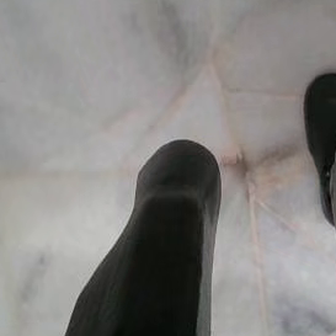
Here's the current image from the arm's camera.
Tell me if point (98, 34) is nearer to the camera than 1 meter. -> yes
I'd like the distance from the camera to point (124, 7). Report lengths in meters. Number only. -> 0.616
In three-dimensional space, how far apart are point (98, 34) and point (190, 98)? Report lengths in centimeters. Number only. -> 14.0
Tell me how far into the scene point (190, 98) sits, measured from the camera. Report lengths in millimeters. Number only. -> 621
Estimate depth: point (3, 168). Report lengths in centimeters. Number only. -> 71.1
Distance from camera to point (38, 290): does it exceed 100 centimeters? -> no
